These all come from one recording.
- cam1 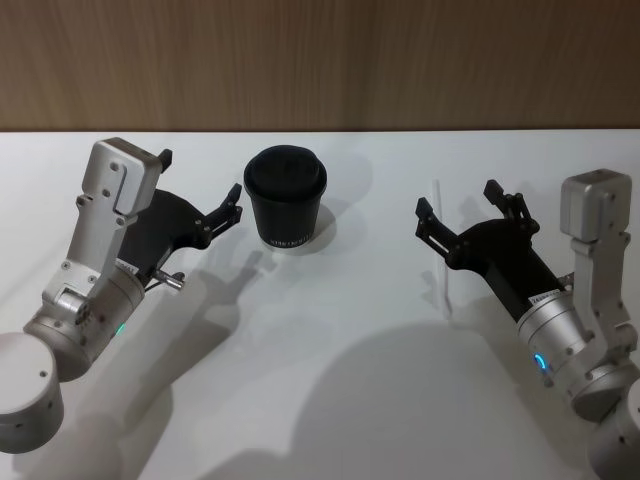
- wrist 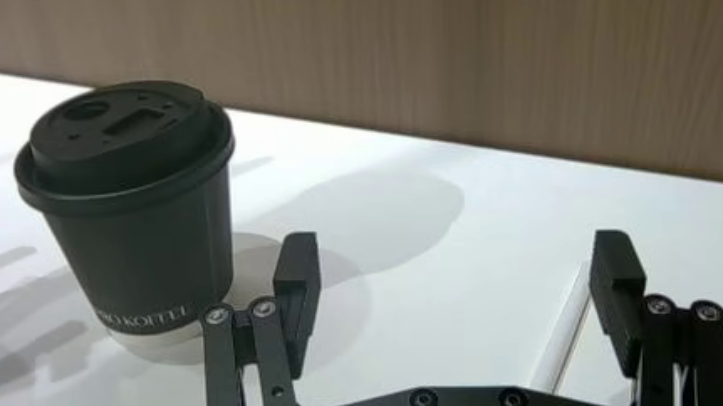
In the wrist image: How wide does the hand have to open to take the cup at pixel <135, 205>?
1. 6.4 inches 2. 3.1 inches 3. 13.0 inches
2. 3.1 inches
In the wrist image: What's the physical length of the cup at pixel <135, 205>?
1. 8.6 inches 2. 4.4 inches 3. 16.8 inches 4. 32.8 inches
2. 4.4 inches
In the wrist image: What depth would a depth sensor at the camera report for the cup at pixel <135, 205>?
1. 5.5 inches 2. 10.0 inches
2. 10.0 inches
